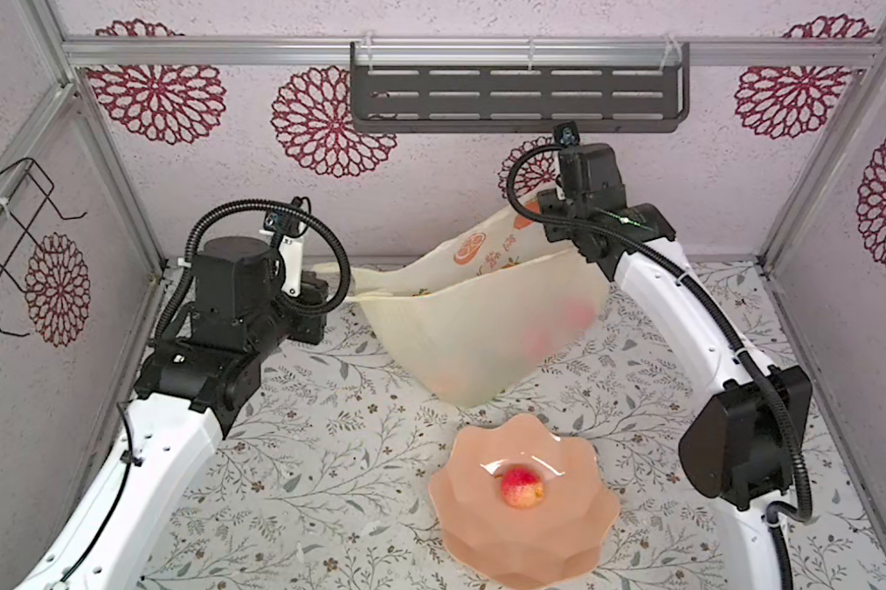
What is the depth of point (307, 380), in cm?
106.8
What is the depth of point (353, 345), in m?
1.115
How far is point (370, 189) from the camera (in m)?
1.155
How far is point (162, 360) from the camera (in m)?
0.536
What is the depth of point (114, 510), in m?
0.449
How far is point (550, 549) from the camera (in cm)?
88.5
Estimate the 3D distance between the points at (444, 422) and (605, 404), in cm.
26.0
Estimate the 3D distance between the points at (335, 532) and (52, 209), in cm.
58.2
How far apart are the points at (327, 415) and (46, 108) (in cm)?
59.5
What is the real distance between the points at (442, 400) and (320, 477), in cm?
22.0
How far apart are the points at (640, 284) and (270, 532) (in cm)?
60.1
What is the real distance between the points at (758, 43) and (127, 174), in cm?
102.1
